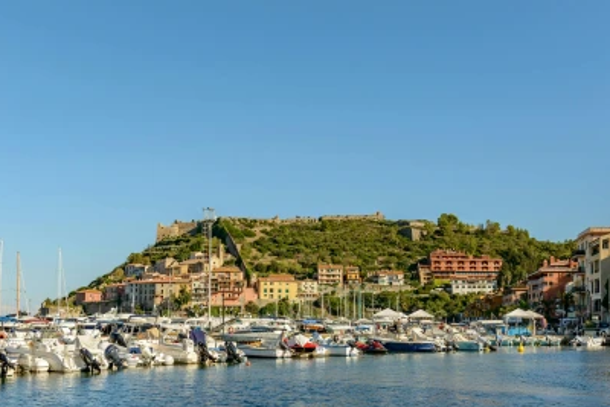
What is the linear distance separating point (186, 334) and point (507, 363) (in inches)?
1122

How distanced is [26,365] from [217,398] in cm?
1813

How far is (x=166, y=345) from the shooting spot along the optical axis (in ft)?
211

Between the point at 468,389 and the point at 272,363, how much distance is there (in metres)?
26.6

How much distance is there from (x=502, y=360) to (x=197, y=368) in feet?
87.7

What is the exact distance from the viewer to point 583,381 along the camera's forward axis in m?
44.3

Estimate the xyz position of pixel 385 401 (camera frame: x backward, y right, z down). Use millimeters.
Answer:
(-35503, 3613, 8960)

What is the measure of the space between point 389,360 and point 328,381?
77.4 feet

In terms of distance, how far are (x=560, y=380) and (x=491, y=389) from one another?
738cm

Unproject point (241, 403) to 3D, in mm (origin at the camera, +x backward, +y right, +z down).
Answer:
(-35339, -2827, 8956)

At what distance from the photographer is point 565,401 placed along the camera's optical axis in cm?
3419

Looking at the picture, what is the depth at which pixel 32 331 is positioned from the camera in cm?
7778

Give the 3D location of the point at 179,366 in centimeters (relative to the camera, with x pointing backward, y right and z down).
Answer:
(-5901, -934, 1217)

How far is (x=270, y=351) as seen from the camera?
2709 inches

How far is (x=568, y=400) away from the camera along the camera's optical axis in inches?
1370

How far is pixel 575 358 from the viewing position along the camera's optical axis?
221 feet

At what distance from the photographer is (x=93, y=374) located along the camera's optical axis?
51446 mm

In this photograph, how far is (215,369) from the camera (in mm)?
57071
